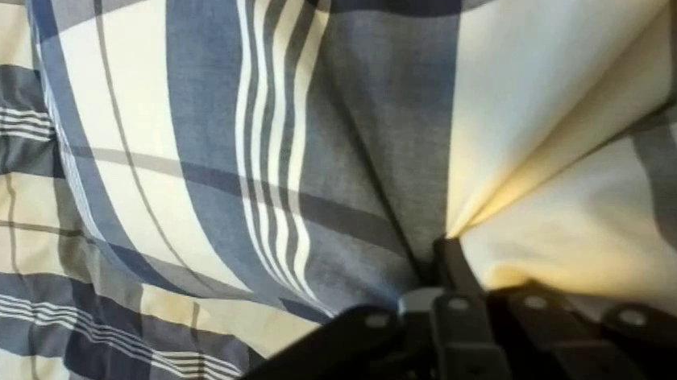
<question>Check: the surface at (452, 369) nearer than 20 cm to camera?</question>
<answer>Yes</answer>
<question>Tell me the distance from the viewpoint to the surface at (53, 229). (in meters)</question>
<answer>0.832 m</answer>
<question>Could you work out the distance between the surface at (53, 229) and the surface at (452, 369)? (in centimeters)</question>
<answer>84.4 cm</answer>
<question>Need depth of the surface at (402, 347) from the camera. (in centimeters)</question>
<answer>11.8 cm</answer>
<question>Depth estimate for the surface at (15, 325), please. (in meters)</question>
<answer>0.936 m</answer>
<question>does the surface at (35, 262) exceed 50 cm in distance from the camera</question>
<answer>Yes</answer>
